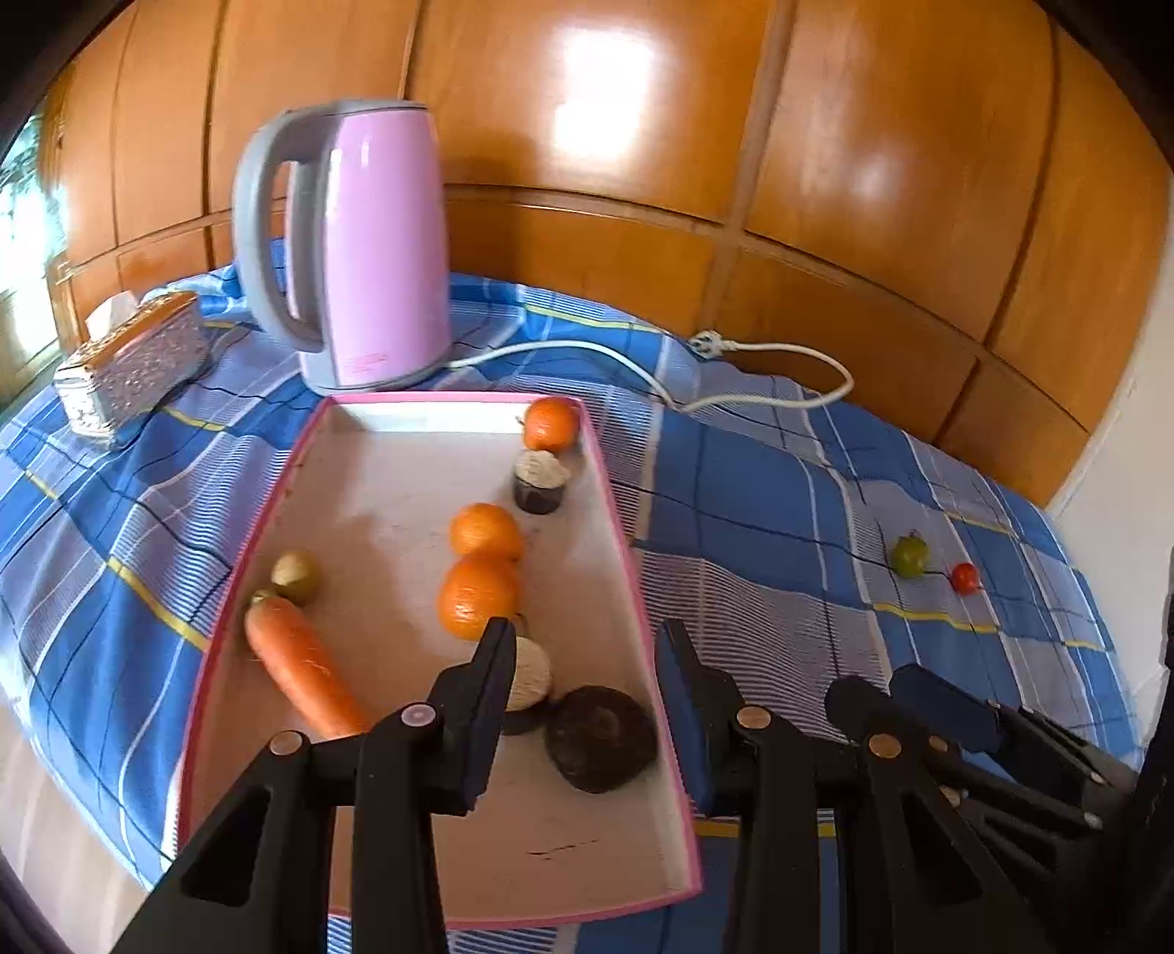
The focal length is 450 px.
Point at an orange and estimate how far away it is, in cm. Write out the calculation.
Pixel: (483, 528)
Endpoints: (450, 526), (520, 533)
Span in the image = √((520 - 450)² + (533 - 526)²) = 70 px
Actual span ≈ 3.5 cm
Depth = focal length · actual span / span in the image = 450 · 3.5 / 70 = 22.5 cm
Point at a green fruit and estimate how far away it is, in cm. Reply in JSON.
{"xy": [910, 551], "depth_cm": 28.0}
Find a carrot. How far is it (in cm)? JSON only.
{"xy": [279, 630], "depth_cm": 15.0}
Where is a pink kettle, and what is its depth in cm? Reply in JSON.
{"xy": [365, 319], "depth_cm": 28.5}
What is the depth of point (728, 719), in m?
0.077
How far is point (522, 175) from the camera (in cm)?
38.3
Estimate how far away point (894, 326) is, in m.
0.415
